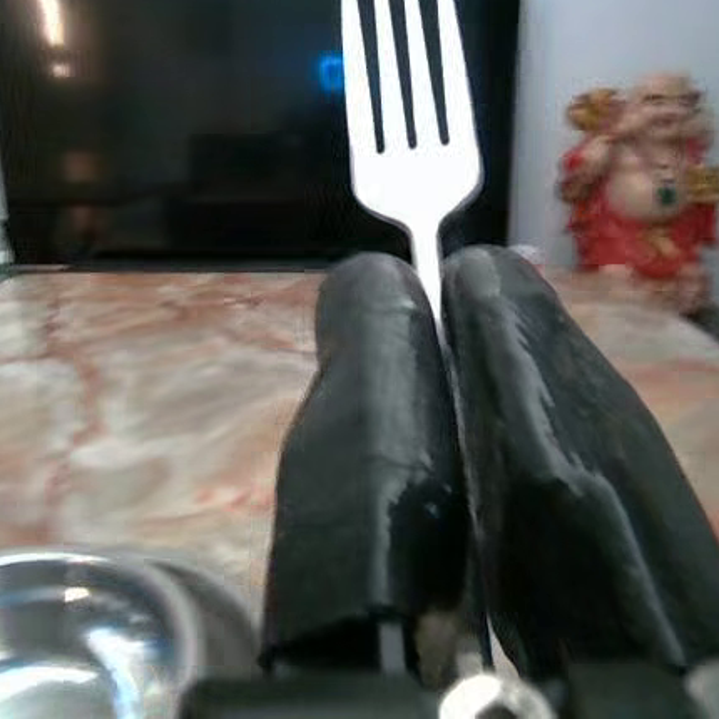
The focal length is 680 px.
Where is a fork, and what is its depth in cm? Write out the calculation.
Location: (408, 184)
Edges: (350, 149), (475, 140)
Apparent size = sqrt((475 - 350)**2 + (149 - 140)**2) = 125 px
True size ~ 2.3 cm
Distance from the camera = focal length * true size / apparent size = 680 * 2.3 / 125 = 12.5 cm
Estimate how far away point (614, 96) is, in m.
1.33
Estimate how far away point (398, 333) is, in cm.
7.5
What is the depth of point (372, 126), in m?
0.13
